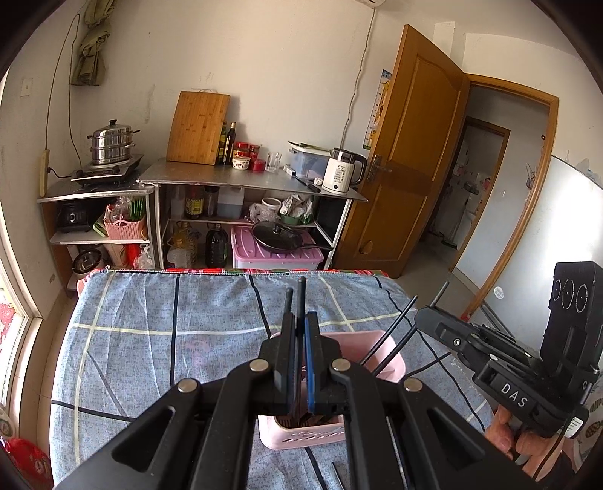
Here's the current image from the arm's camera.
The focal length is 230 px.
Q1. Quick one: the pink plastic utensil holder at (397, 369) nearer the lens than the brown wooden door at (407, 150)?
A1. yes

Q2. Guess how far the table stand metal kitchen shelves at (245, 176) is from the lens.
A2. approx. 111.5 centimeters

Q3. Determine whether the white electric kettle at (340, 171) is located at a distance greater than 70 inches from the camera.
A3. no

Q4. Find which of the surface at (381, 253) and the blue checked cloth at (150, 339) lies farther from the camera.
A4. the surface at (381, 253)

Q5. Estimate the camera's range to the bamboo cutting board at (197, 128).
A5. approx. 107.1 centimeters

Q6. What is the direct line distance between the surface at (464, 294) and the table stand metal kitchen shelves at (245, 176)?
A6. approx. 250.4 centimeters

